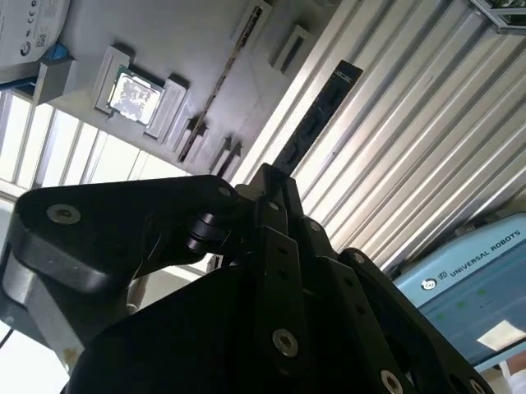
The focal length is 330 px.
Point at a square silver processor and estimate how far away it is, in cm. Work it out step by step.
Pixel: (136, 98)
Opposite edges: (125, 117), (144, 79)
Size in pixels = √((144 − 125)² + (117 − 79)²) = 42 px
True size ≈ 3.5 cm
Depth = focal length × true size ÷ size in pixels = 330 × 3.5 ÷ 42 = 27.5 cm
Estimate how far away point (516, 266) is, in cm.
35.1
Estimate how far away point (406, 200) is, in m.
0.342
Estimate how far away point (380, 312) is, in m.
0.096
